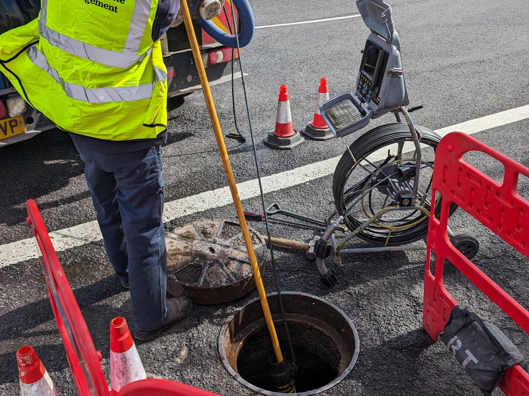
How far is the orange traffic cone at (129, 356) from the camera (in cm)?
209.4
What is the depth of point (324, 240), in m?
3.15
